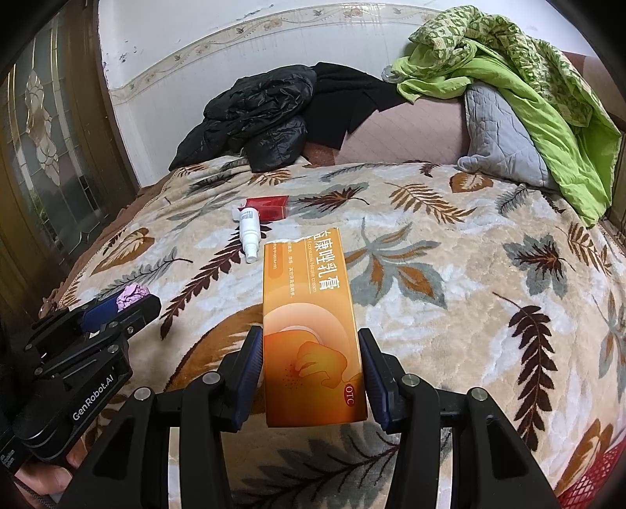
Would a 0.02 meters slot accommodate the orange medicine box at pixel (312, 356) widthwise? Yes or no? Answer: no
How far is the orange medicine box at pixel (312, 356) from where the picture was taken? Give it in metres. Leave out the unit. Answer: 0.103
